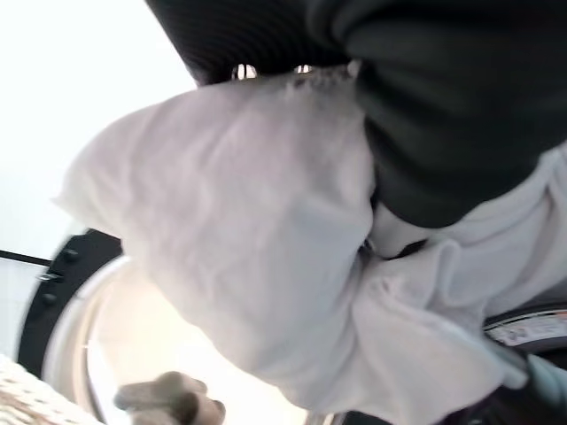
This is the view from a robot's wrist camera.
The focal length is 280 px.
From the look of it, the point at <240, 97> is 73mm from the camera.
The camera is separated from the point at <463, 222> by 87mm.
Along the camera's viewing axis, the point at <82, 216> is 88mm out.
A string stretched from the point at <463, 222> to the point at <459, 261> would measure 13mm.
